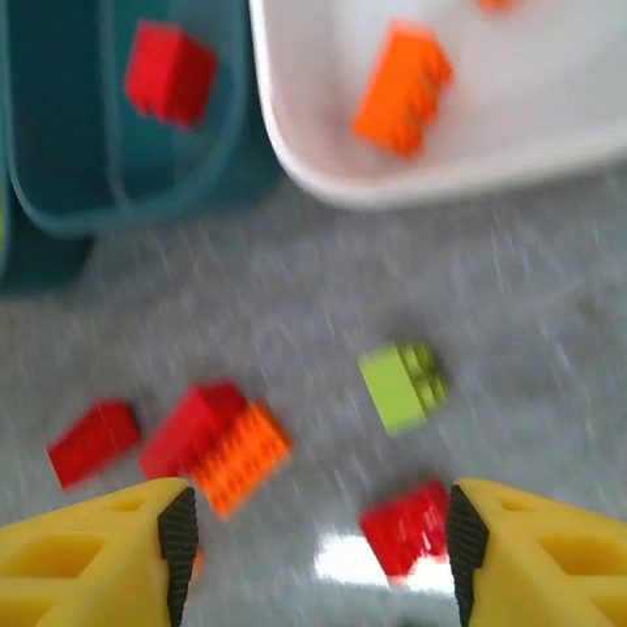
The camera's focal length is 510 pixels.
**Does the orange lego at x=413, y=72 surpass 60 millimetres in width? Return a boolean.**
false

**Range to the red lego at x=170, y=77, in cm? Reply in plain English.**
Looking through the camera, the red lego at x=170, y=77 is about 26.8 centimetres away.

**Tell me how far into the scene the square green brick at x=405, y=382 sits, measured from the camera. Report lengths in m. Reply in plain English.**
The distance between the lens and the square green brick at x=405, y=382 is 0.213 metres.

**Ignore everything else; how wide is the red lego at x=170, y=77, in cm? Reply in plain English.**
The real-world width of the red lego at x=170, y=77 is close to 4.6 centimetres.

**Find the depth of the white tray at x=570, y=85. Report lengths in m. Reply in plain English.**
Relative to the camera, the white tray at x=570, y=85 sits at a depth of 0.207 metres.

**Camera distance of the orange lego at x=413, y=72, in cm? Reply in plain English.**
From the lens, the orange lego at x=413, y=72 is about 20.6 centimetres away.

